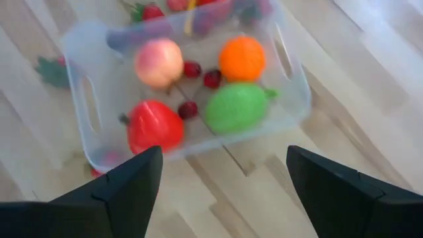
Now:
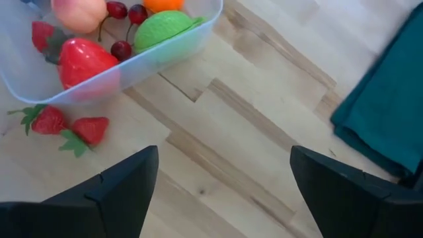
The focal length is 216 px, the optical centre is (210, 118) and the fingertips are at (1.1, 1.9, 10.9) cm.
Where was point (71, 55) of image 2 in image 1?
[142, 118]
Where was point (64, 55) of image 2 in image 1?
[136, 117]
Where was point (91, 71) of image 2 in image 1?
[157, 136]
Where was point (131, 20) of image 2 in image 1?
[203, 83]
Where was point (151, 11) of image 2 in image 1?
[225, 78]
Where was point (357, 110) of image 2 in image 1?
out of view
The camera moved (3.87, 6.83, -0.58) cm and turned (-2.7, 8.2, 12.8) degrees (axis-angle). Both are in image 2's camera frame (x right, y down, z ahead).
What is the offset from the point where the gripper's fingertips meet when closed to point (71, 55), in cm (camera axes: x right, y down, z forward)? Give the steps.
Match in image 1: (142, 118)
Lens distortion: small
Corrected for the turn = (142, 118) rotated by (2.7, -8.2, -12.8) degrees = (107, 127)
Shift in y = 127 - 55 = 72 px
Pixels from centre = 127 - 118 = 9 px
Depth = (focal length * move down - pixels from centre * move ahead) / shift = (216 * 6.83 - 9 * (-0.58)) / 72 = (1475.28 - (-5.22)) / 72 = 1480.5 / 72 = 20.6 cm
Right of the camera = (x - centre x) * depth / focal length = (71 - 210) * 20.6 / 216 = -13.3 cm
Down from the camera = (y - centre y) * depth / focal length = (55 - 118) * 20.6 / 216 = -6.0 cm
Offset = (right, down, depth) - fingertips = (-13.3, -6.0, 20.6) - (1.1, 1.9, 10.9) = (-14.4, -7.9, 9.7) cm
Between the fingers? no
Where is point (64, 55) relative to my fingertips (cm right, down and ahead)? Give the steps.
Match in image 1: (136, 117)
Lens distortion: small
Corrected for the turn = (136, 117) rotated by (2.7, -8.2, -12.8) degrees = (100, 128)
Shift in y = 128 - 55 = 73 px
Pixels from centre = 128 - 118 = 10 px
Depth = (focal length * move down - pixels from centre * move ahead) / shift = (216 * 6.83 - 10 * (-0.58)) / 73 = (1475.28 - (-5.8)) / 73 = 1481.08 / 73 = 20.3 cm
Right of the camera = (x - centre x) * depth / focal length = (64 - 210) * 20.3 / 216 = -13.7 cm
Down from the camera = (y - centre y) * depth / focal length = (55 - 118) * 20.3 / 216 = -5.9 cm
Offset = (right, down, depth) - fingertips = (-13.7, -5.9, 20.3) - (1.1, 1.9, 10.9) = (-14.8, -7.8, 9.4) cm
Between the fingers? no
